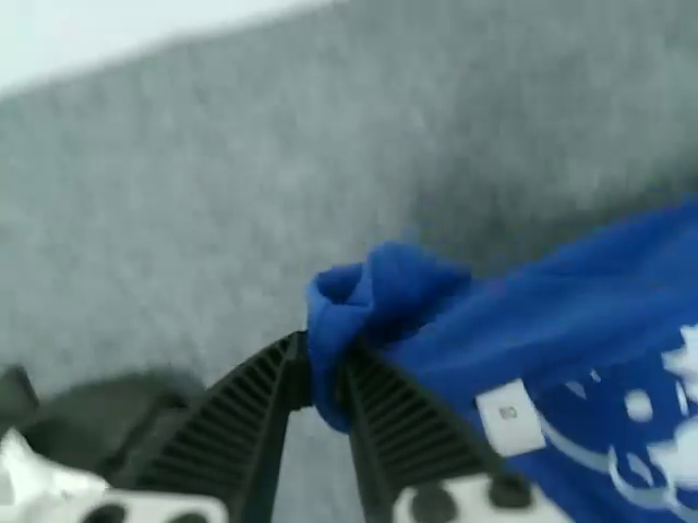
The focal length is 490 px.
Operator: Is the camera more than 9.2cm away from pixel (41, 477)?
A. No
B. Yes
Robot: B
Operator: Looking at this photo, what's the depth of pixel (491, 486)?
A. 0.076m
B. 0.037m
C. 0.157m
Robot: A
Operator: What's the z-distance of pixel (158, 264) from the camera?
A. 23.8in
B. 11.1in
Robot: B
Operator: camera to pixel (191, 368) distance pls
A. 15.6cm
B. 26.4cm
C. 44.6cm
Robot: B
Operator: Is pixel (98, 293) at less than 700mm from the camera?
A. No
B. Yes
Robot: B
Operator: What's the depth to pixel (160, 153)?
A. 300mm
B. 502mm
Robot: A
